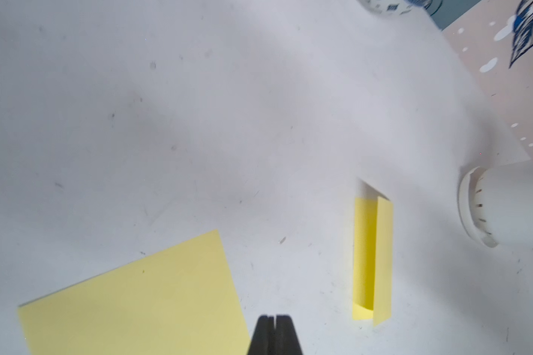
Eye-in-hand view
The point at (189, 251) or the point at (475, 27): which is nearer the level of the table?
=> The point at (189, 251)
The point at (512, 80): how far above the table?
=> Approx. 3 centimetres
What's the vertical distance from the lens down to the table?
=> Approx. 20 centimetres
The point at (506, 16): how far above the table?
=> Approx. 7 centimetres
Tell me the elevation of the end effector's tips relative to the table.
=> Approx. 11 centimetres
